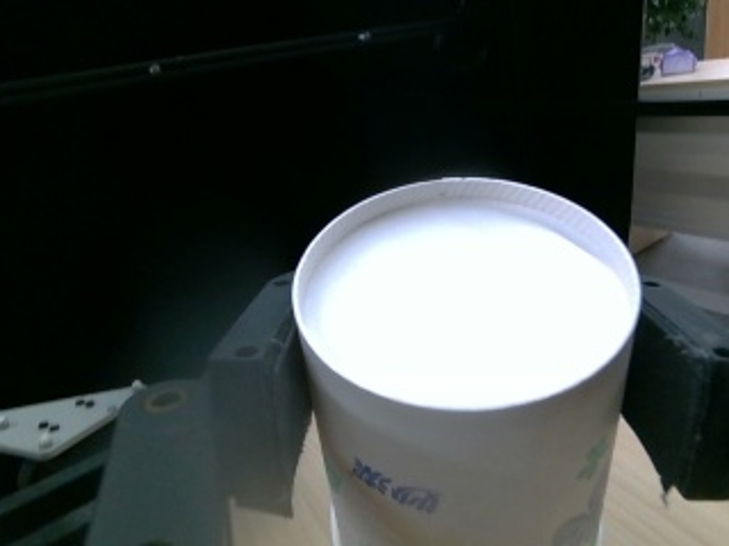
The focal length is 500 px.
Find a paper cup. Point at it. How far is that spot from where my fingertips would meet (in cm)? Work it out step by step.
Where the fingertips would meet: at (455, 301), depth ≈ 11.2 cm
Paper cup: at (468, 292), depth ≈ 8.5 cm
Ahead = object depth − fingertip depth = 8.5 − 11.2 = -2.7 cm
Right of the fingertips ≈ 0.0 cm
Down from the fingertips ≈ -0.3 cm
Straight-line distance = √(ahead² + right² + down²) = √((-2.7)² + 0.0² + (-0.3)²) = 2.7 cm
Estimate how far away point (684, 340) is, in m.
0.077
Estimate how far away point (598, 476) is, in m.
0.085
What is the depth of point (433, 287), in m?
0.086
